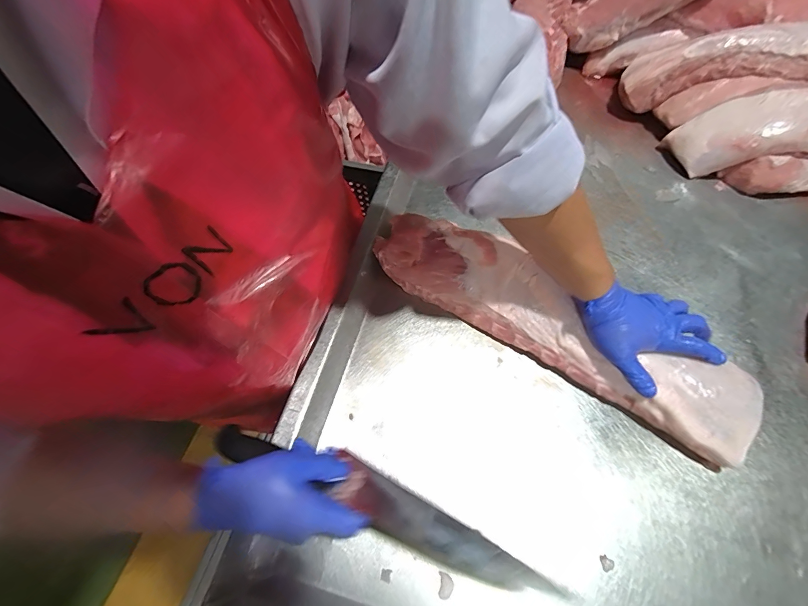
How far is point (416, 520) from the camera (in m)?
0.342
